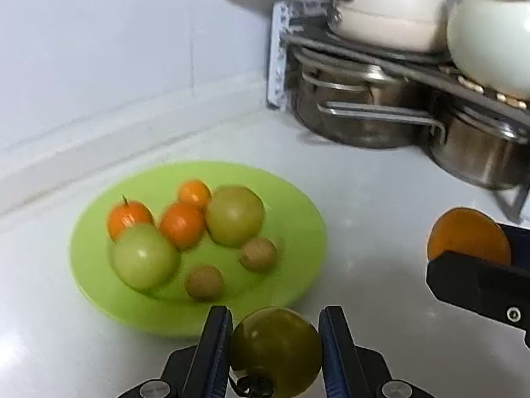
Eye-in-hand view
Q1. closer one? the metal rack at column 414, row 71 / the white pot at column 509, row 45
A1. Pretty sure it's the white pot.

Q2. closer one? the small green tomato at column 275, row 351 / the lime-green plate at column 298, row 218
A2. Pretty sure it's the small green tomato.

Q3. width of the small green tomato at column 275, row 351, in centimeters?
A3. My estimate is 2.8 cm.

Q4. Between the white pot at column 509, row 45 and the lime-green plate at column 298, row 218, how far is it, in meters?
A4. The distance is about 0.275 m.

